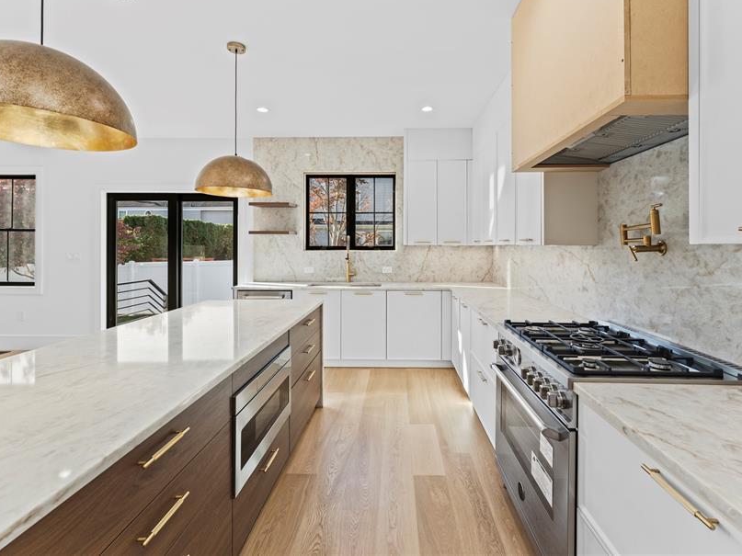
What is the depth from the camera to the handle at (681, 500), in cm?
77.4
